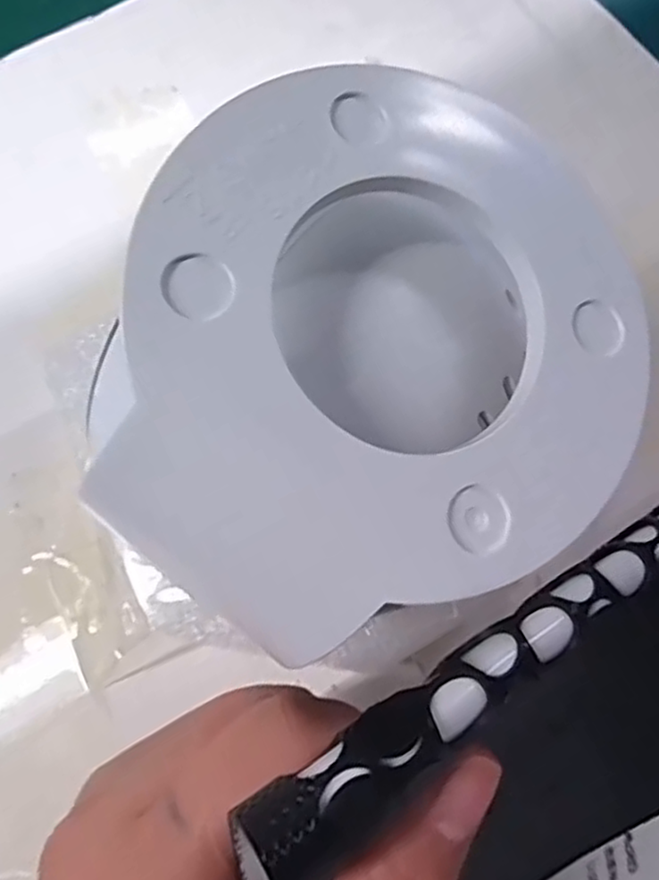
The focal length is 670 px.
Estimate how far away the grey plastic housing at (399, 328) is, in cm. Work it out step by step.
Opposite edges: (312, 68), (312, 664)
True span ~ 11.8 cm
Apparent span = 664 - 68 = 596 px
Distance = focal length * true span / apparent span = 670 * 11.8 / 596 = 13.3 cm
